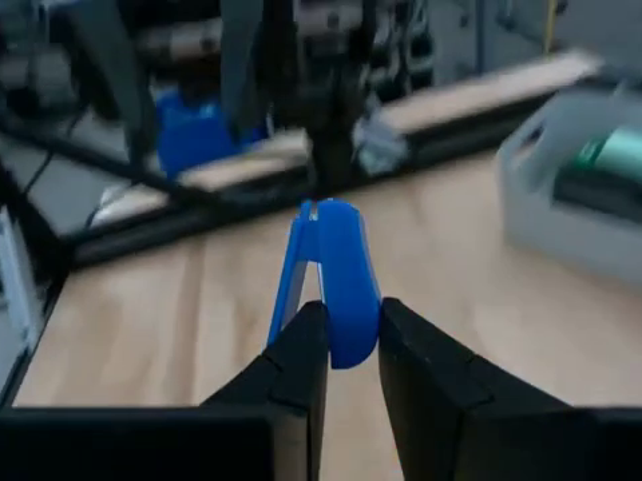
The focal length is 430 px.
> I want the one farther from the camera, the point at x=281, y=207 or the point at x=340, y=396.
point at x=281, y=207
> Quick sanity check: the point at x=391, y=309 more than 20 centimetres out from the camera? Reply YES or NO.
NO
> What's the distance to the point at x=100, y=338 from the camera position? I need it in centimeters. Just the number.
42.8
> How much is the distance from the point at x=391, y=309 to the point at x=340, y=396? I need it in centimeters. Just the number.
24.7
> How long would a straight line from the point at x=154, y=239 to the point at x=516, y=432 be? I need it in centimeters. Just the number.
51.9
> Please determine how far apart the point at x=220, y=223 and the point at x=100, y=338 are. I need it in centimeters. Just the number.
17.9
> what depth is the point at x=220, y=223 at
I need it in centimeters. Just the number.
51.3
